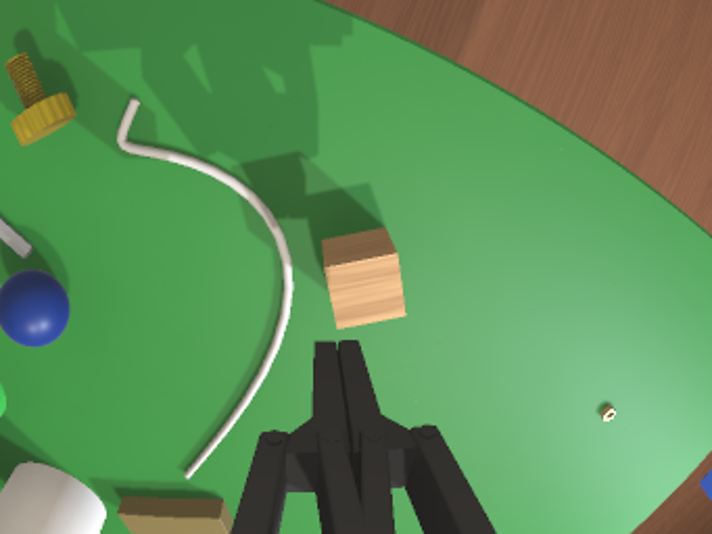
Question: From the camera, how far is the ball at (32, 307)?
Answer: Approx. 17.1cm

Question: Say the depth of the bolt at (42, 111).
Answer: Approx. 14.4cm

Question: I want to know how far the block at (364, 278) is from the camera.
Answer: Approx. 18.4cm

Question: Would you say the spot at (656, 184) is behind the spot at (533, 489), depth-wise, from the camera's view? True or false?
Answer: True

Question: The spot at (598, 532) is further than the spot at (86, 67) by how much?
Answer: Approx. 21.2cm

